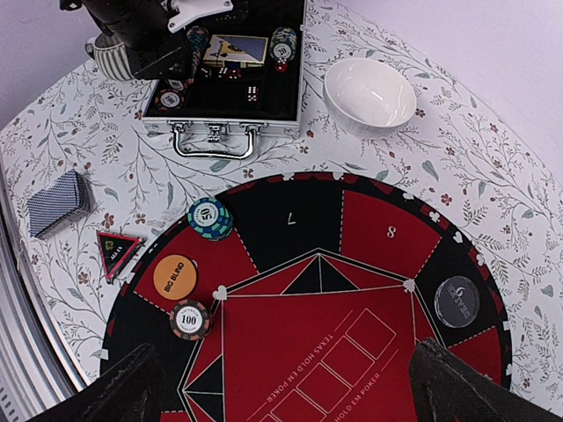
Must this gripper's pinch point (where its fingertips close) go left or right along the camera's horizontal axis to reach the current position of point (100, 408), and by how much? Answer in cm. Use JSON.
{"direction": "left", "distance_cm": 4.7}

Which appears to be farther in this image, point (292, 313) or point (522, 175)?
point (522, 175)

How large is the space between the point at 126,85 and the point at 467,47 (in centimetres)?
56.4

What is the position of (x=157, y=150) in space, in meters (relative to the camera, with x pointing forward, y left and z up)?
(0.363, 0.162, 0.076)

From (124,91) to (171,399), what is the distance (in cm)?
43.3

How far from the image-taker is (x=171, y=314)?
0.866 feet

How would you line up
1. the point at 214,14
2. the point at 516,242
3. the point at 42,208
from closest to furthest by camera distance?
the point at 214,14
the point at 42,208
the point at 516,242

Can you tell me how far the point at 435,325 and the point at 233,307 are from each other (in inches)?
8.65

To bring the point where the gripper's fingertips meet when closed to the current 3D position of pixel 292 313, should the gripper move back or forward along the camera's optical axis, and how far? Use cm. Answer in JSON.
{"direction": "forward", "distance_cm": 19.7}

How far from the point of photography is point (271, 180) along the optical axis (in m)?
0.347

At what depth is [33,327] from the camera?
26.7cm

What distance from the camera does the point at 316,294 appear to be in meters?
0.298

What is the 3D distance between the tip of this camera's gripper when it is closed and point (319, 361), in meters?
0.207

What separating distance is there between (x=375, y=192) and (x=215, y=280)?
0.207 m

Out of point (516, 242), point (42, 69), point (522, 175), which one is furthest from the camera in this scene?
point (42, 69)

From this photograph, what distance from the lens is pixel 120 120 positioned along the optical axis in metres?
0.383

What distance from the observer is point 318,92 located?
0.406 metres

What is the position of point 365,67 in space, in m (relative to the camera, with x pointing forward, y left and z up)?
(0.355, -0.109, 0.187)

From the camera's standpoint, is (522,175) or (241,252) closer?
(241,252)

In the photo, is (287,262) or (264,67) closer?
(287,262)

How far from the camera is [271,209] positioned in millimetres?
333

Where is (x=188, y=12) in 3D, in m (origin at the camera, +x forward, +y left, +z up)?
(0.258, 0.099, 0.206)

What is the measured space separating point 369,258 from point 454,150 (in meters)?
0.215

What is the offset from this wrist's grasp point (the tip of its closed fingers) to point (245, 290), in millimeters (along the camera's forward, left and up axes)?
(205, 39, -31)

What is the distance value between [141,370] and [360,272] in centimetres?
26.3

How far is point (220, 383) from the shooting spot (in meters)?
0.260

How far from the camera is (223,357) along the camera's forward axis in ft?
0.888
